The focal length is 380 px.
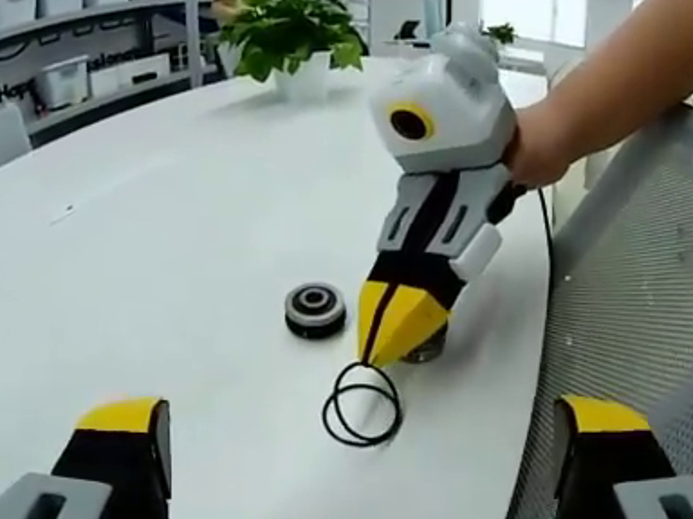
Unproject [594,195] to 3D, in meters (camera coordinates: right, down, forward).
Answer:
(0.241, -0.060, 0.314)

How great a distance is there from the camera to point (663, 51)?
0.181 metres

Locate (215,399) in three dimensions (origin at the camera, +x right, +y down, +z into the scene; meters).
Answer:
(-0.081, 0.086, 0.216)

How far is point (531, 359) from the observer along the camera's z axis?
22.9cm

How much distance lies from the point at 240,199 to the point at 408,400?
12.33 inches

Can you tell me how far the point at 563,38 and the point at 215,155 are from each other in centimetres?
523.3

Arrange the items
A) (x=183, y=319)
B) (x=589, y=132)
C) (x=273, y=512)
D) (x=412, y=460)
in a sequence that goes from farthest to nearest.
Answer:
(x=183, y=319) > (x=589, y=132) > (x=412, y=460) > (x=273, y=512)

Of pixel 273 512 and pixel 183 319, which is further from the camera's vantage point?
pixel 183 319

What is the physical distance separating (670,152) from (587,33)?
530.4 cm

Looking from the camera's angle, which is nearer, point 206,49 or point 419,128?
point 419,128

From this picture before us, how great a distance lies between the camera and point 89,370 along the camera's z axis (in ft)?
0.743

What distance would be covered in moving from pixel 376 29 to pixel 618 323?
17.397ft

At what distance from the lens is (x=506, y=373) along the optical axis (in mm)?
222

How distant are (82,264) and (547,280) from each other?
0.453 m

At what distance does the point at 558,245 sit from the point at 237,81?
4.038 ft

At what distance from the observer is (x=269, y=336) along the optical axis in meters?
0.259

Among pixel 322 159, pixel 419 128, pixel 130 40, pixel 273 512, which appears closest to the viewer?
pixel 273 512

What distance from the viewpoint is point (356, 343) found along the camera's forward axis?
25.3 cm

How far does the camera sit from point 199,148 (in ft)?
1.995

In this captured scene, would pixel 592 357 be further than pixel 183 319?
No

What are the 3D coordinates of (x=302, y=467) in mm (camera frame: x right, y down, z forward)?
(-25, 110, 180)

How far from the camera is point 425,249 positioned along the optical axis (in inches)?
8.25

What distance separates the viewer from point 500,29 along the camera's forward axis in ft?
10.314
